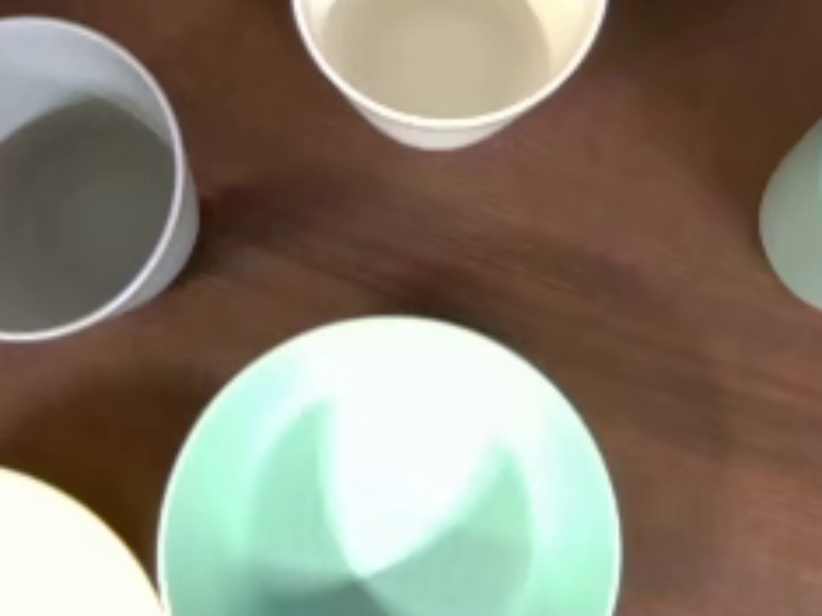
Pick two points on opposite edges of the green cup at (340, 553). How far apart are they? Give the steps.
Physical size ≈ 12.1 cm
Edges: (159, 553), (617, 553)
Size in pixels = 617 - 159 = 458 px
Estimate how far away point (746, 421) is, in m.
0.347
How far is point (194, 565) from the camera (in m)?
0.309
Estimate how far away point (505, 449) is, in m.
0.338
